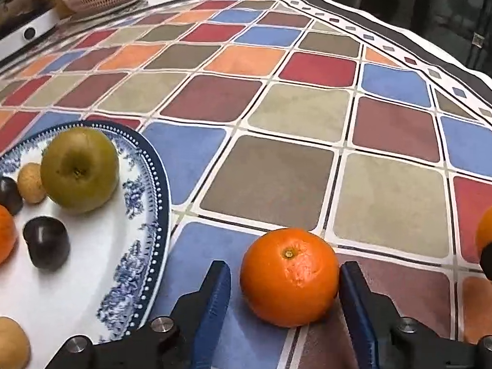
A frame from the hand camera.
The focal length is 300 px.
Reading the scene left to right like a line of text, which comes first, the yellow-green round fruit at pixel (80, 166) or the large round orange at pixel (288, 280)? The yellow-green round fruit
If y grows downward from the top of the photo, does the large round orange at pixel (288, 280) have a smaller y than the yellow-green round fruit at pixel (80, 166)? No
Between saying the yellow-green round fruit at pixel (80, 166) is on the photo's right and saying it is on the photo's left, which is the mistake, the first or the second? The first
